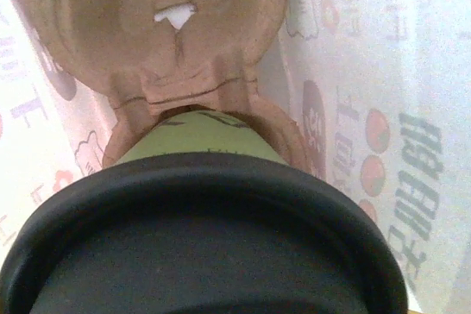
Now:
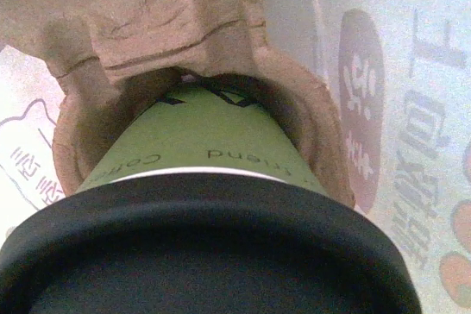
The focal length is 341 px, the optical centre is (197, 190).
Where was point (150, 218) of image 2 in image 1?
moved
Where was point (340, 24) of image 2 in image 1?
[303, 87]
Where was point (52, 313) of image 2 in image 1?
on the gripper
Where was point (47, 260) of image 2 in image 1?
on the gripper
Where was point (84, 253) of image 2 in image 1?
on the gripper
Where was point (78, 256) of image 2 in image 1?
on the gripper
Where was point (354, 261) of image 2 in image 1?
on the gripper
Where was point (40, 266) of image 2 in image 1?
on the gripper
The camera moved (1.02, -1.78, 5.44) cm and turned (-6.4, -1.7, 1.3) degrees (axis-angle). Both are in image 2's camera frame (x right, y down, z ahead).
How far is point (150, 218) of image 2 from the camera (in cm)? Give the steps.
Same point in image 1: it moved, so can't triangulate
Depth by eye ≈ 5.5 cm
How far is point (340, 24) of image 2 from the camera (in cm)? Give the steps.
Same point in image 1: (303, 87)
Lens distortion: small
Without the rotation = (303, 87) rotated by (6.4, 1.7, -1.3) degrees = (316, 40)
Shift in x = 316 - 340 = -24 px
Pixels from centre = 316 - 197 = 119 px
Depth = (focal length · move right - pixels from centre · move ahead) / shift = (341 · 1.02 - 119 · 5.44) / (-24) = (347.82 - 647.36) / (-24) = -299.54 / (-24) = 12.5 cm
